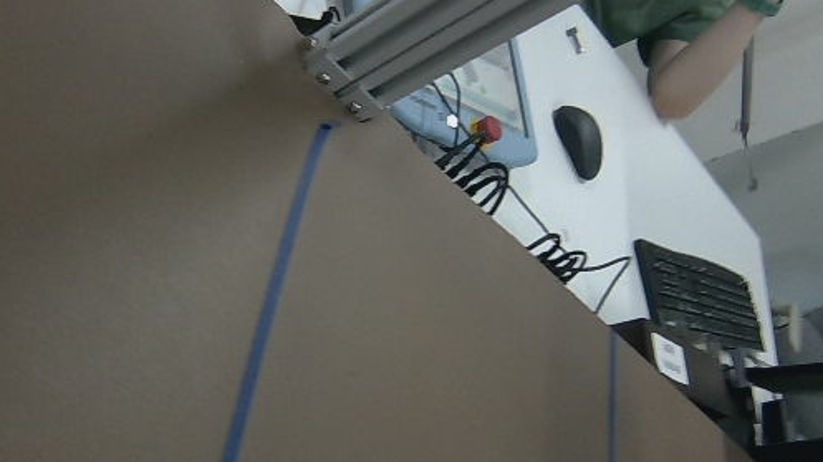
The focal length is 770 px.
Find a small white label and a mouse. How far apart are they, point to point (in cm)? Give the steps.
Small white label: pixel (668, 353), depth ≈ 94.1 cm
Mouse: pixel (577, 128), depth ≈ 104.7 cm
Difference across the image ≈ 30.4 cm
Depth difference = 104.7 - 94.1 = 10.6 cm
Distance = √(difference across the image² + depth difference²) = √(30.4² + 10.6²) = 32.2 cm
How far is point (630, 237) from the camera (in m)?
1.136
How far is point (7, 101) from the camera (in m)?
0.376
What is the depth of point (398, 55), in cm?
51.1
